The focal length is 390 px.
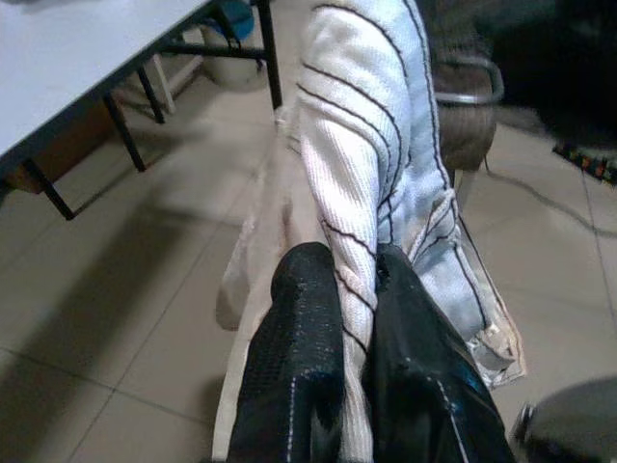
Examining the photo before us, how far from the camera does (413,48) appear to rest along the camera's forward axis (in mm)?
94

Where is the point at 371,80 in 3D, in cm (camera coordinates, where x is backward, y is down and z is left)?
(-8.7, -3.4, -1.4)

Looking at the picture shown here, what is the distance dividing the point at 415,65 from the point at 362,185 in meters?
0.039

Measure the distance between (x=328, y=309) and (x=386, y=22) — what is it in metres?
0.067

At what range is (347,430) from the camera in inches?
2.51

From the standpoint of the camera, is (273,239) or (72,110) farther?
(72,110)

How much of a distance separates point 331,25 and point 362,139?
0.029 meters

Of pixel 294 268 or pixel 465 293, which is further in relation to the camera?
pixel 465 293

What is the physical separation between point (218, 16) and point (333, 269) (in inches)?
39.00

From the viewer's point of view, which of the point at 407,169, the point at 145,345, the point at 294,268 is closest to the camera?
the point at 294,268

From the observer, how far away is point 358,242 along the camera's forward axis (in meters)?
0.075

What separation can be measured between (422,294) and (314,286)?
0.78 inches

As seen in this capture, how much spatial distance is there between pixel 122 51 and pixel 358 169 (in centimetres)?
50.8

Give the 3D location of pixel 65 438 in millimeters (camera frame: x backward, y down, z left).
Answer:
(-869, 461, 542)

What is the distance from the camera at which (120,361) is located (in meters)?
0.972

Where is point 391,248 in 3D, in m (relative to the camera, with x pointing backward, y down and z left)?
(-0.087, 0.004, -0.019)

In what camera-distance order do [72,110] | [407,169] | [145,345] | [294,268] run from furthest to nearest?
[145,345], [72,110], [407,169], [294,268]

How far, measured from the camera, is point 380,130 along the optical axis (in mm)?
86

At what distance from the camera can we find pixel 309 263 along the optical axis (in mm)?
77

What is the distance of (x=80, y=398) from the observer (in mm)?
918

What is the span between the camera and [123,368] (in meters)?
0.959

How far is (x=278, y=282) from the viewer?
0.078 meters

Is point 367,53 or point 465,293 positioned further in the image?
point 465,293
